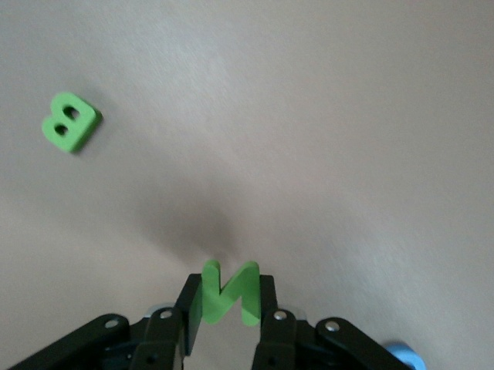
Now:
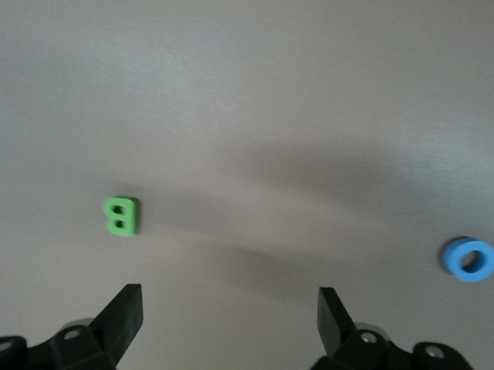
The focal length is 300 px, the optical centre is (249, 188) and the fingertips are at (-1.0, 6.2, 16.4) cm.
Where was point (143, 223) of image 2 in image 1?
[90, 146]
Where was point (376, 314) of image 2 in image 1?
out of view
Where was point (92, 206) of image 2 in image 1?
[38, 90]
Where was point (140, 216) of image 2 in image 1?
[92, 137]
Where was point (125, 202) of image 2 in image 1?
[86, 110]
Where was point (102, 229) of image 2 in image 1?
[33, 122]
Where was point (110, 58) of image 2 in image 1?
out of view
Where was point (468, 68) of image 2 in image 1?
out of view
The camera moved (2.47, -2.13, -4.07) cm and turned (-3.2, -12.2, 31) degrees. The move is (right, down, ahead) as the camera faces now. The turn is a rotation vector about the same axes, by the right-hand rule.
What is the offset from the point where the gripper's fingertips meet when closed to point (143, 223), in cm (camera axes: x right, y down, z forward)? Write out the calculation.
In image 1: (90, 146)
Lens distortion: small
Corrected for the turn = (90, 146) rotated by (3.2, 12.2, -31) degrees = (159, 199)
Disparity in y = 199 − 223 = -24 px
Pixels from centre = 199 − 188 = 11 px
Depth = (focal length × move down − pixels from centre × move ahead) ÷ disparity = (300 × (-2.13) − 11 × (-4.07)) ÷ (-24) = (-639 − (-44.77)) ÷ (-24) = -594.23 ÷ (-24) = 24.8 cm
Right of the camera = (x − centre x) × depth ÷ focal length = (143 − 249) × 24.8 ÷ 300 = -8.8 cm
Down from the camera = (y − centre y) × depth ÷ focal length = (223 − 188) × 24.8 ÷ 300 = 2.9 cm
Offset = (right, down, depth) − fingertips = (-8.8, 2.9, 24.8) − (-1.0, 6.2, 16.4) = (-7.8, -3.3, 8.4) cm
If I closed now, would that point be between the fingertips? no
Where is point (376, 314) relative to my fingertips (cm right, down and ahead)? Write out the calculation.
In image 1: out of view, so can't triangulate
Depth by eye ≈ 24.3 cm
Right of the camera ≈ 10.4 cm
Down from the camera ≈ 10.4 cm
Offset = (right, down, depth) − fingertips = (10.4, 10.4, 24.3) − (-1.0, 6.2, 16.4) = (11.4, 4.2, 7.9) cm
If I closed now, would that point be between the fingertips? no
